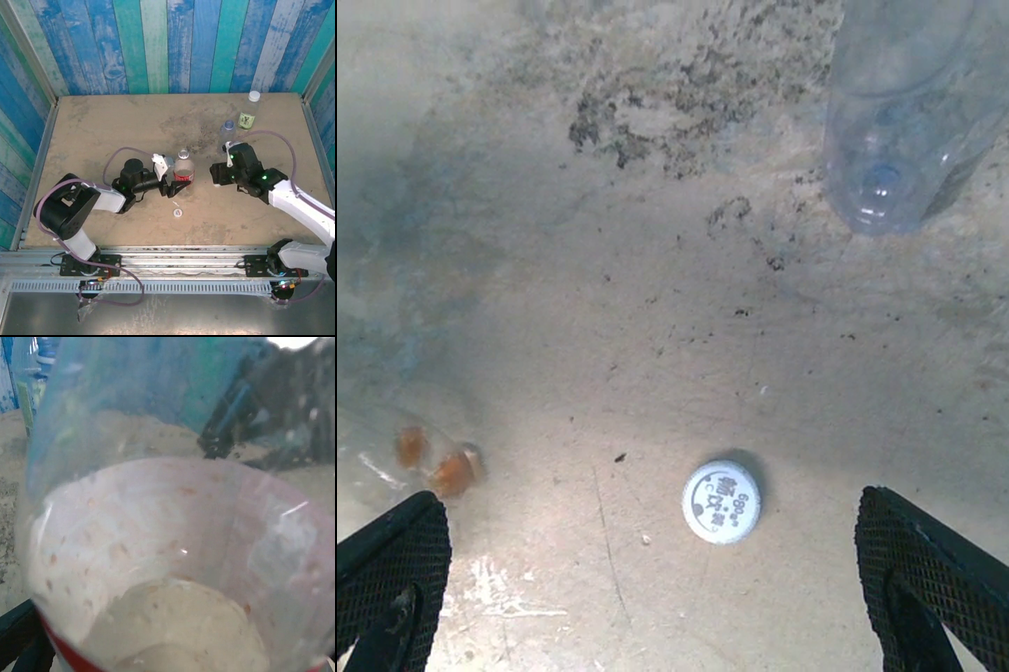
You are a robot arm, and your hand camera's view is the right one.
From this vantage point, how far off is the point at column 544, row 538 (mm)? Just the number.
221
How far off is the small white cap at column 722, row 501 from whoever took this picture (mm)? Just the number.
204
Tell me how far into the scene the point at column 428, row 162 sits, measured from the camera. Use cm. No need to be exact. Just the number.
28
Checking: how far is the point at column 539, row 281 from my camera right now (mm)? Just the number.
252
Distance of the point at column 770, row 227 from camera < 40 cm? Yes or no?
Yes
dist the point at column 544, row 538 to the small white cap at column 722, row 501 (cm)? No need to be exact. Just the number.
8
